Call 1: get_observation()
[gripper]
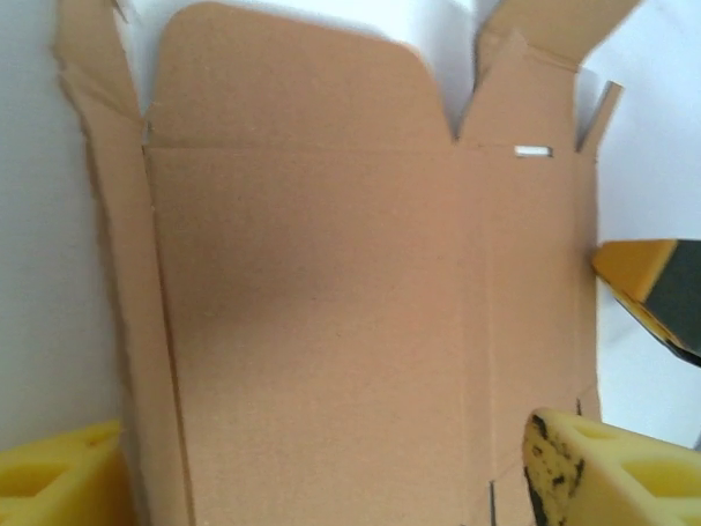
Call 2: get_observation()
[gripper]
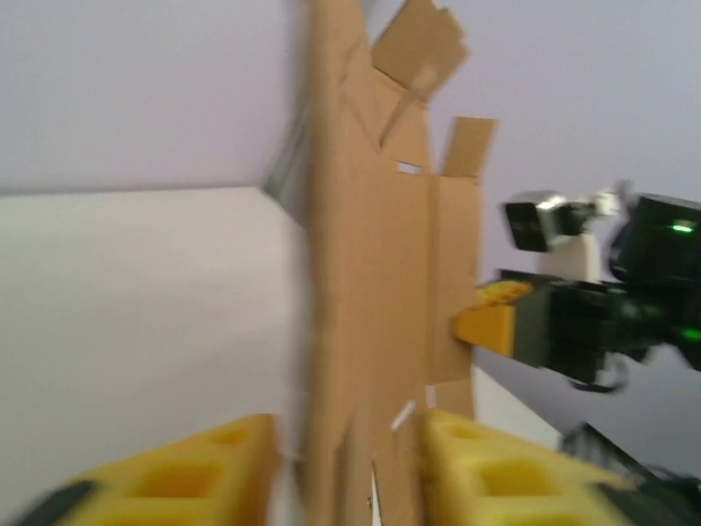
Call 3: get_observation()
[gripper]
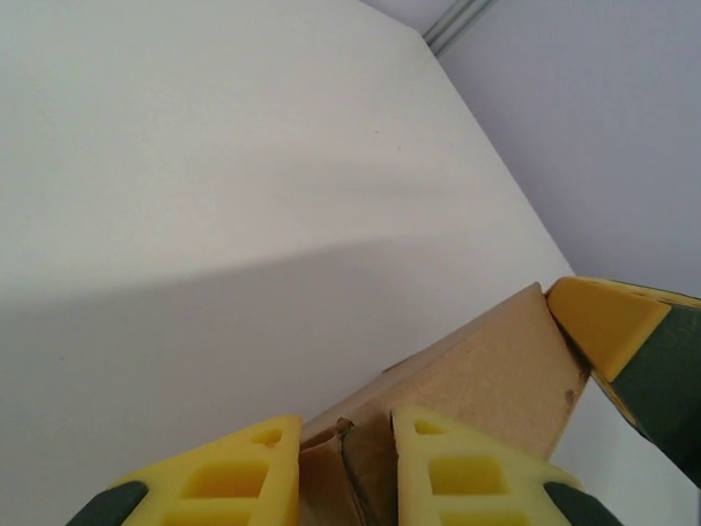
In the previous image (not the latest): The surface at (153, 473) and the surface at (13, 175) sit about 59.5 centimeters from each other.
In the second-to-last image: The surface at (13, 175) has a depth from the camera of 51.9 centimeters.
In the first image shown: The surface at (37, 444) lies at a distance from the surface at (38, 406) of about 0.9 centimeters.
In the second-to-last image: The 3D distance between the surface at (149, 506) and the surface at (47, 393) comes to 37.0 centimeters.
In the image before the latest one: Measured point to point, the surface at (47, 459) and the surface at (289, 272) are 42.6 centimeters apart.
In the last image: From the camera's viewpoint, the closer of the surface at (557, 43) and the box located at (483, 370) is the box located at (483, 370).
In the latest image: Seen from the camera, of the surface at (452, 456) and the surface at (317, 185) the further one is the surface at (317, 185).
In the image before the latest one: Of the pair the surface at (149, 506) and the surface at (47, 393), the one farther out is the surface at (47, 393).
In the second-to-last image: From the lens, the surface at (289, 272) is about 70.3 centimeters away.
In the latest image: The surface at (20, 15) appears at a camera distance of 20.3 centimeters.
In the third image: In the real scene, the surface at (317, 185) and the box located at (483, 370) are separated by 20.0 centimeters, point to point.
